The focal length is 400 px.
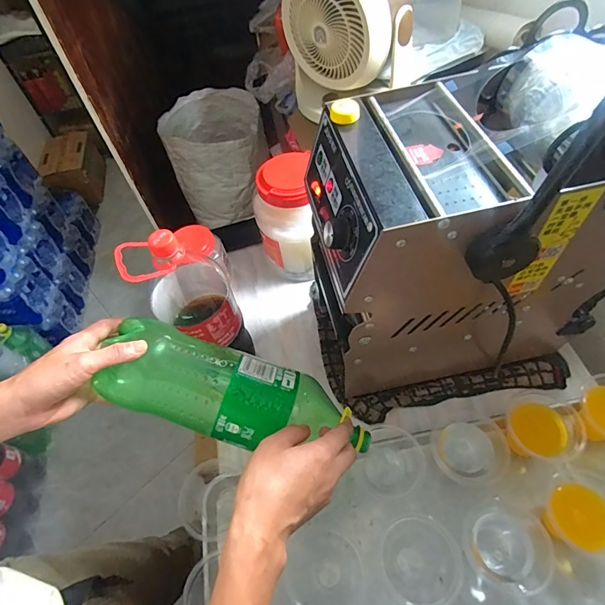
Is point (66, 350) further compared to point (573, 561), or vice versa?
point (573, 561)

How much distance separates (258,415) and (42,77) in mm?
2371

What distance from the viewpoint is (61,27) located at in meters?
0.901

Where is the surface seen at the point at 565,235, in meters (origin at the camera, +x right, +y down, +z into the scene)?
(0.249, -0.065, 0.384)

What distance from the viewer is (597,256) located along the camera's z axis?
44.0 cm

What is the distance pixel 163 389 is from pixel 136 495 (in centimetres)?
116.0

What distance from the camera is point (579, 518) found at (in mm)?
488

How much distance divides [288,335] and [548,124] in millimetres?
507

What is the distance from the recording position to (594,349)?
70.2cm

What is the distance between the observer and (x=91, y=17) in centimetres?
105.4

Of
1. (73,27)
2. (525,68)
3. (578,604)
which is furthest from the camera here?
(73,27)

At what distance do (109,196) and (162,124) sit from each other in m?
0.931

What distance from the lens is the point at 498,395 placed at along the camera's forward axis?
647mm

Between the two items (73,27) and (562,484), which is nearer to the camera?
(562,484)

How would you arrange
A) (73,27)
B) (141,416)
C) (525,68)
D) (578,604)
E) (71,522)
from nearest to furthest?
(525,68)
(578,604)
(73,27)
(71,522)
(141,416)

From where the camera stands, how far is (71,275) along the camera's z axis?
1700 mm

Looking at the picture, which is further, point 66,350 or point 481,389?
point 481,389

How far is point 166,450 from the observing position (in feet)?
4.760

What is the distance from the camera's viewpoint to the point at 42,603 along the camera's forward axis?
0.366m

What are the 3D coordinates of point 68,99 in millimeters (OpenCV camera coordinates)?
(-1279, -1110, 2090)

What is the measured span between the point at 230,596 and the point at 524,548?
0.356 meters

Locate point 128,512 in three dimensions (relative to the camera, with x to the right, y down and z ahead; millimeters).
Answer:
(-575, 690, 1348)

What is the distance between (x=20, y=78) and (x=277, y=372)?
240.5 centimetres
